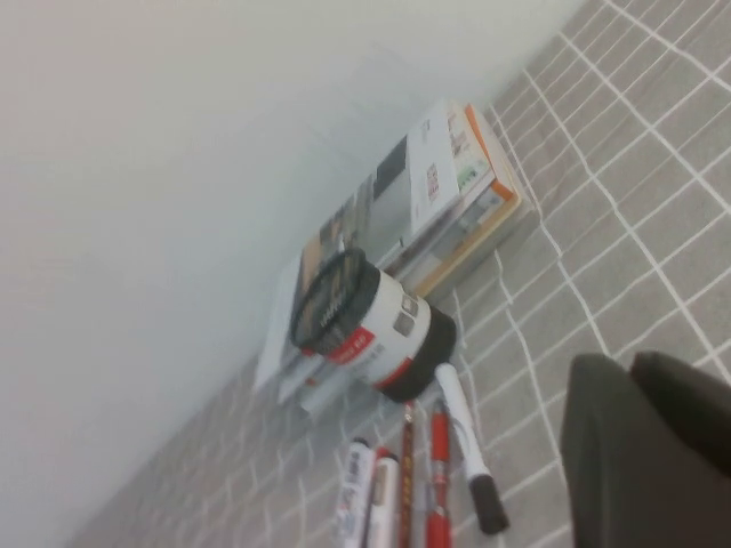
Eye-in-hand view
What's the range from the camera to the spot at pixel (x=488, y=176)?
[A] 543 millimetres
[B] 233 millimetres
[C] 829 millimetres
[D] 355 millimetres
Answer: A
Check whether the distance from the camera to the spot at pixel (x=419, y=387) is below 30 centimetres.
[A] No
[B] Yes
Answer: A
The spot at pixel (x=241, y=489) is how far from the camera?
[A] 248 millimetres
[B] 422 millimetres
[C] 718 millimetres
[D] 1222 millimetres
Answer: C
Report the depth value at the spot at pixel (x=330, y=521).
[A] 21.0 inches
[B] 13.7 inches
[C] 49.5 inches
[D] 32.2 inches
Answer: A
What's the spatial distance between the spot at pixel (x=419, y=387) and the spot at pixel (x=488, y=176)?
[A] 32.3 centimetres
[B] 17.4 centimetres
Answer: B
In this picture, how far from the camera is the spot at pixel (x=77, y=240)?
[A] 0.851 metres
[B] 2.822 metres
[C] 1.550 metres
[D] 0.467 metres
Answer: A
